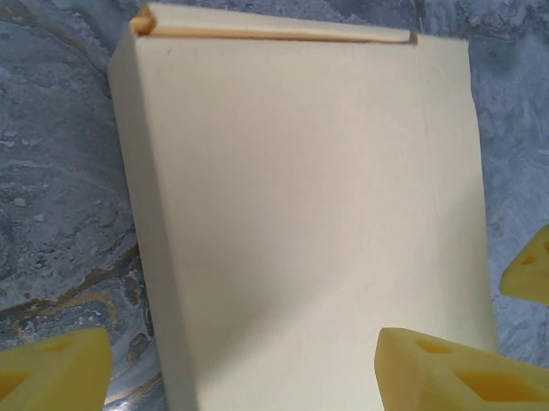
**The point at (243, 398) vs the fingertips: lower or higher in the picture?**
lower

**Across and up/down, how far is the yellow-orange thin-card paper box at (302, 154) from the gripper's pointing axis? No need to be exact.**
right by 18 mm / up by 35 mm

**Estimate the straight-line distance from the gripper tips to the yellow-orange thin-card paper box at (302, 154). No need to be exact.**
58 mm

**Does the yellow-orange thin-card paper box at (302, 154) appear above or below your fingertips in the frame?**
above

